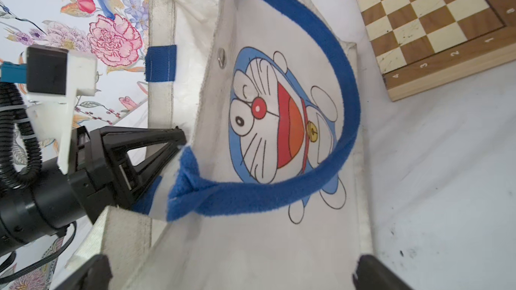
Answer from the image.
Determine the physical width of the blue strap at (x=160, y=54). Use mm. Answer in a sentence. To fit around the blue strap at (x=160, y=54), the fingers should spread 32 millimeters.
